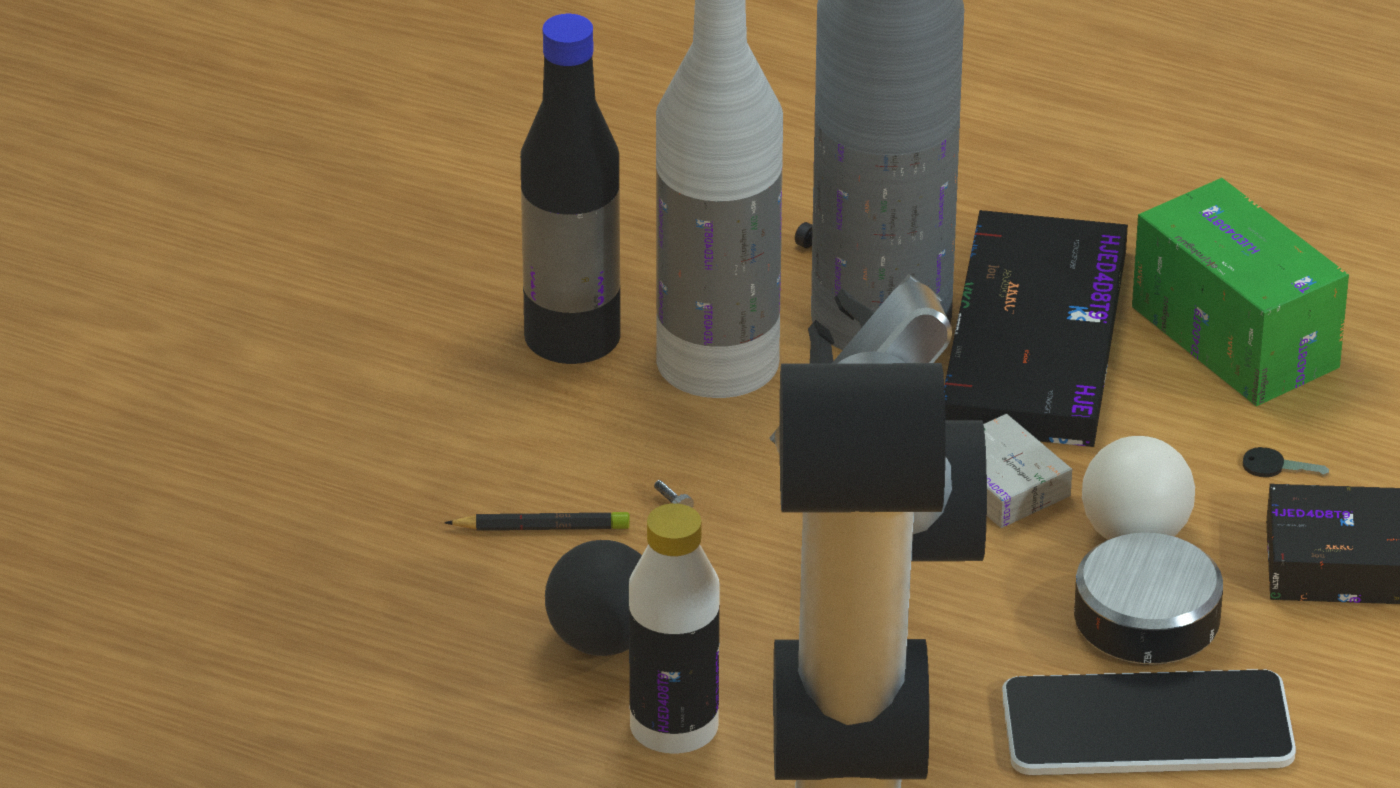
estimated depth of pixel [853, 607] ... 278 centimetres.
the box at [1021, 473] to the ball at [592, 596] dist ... 30 centimetres.
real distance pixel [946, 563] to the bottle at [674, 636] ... 25 centimetres.
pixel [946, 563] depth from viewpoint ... 318 centimetres.
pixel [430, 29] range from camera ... 361 centimetres.
